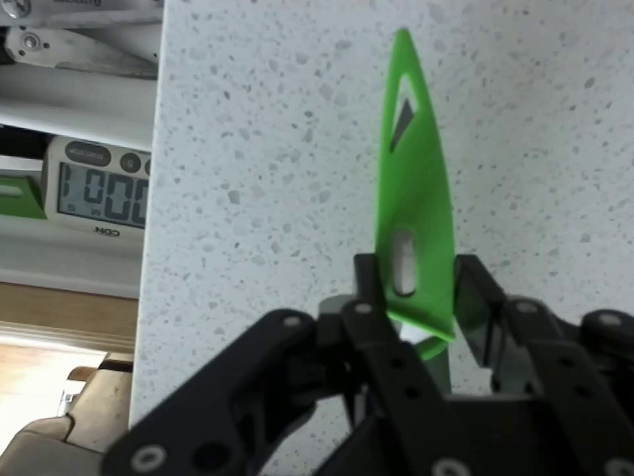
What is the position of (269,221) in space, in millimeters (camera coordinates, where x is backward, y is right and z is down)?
(-188, -18, -7)

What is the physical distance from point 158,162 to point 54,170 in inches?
6.80

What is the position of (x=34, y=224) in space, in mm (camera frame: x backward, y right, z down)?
(-330, -190, -9)

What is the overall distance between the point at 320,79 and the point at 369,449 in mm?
129

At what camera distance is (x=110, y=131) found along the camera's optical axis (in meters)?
0.29

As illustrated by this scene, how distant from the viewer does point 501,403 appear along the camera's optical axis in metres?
0.10

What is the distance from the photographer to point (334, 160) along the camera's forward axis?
0.597ft

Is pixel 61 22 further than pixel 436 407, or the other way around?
pixel 61 22

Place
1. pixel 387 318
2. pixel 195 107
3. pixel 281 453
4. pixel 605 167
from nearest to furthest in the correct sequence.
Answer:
pixel 387 318
pixel 195 107
pixel 605 167
pixel 281 453

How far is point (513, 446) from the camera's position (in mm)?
83

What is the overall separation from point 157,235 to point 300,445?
117 mm

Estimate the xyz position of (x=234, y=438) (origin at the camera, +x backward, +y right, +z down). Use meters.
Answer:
(-0.088, -0.015, 0.036)

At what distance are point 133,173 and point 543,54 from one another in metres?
0.25

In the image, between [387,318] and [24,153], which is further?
[24,153]

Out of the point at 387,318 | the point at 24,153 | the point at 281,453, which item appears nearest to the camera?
the point at 387,318

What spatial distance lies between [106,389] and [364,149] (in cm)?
22.1

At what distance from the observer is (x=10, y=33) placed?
0.902ft

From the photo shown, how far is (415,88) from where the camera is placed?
0.14 m

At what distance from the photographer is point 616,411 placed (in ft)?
0.27

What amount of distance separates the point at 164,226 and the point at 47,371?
1217mm

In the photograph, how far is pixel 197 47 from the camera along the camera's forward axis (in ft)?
0.54

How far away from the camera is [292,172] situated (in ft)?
0.60

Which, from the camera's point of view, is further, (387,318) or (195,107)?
(195,107)
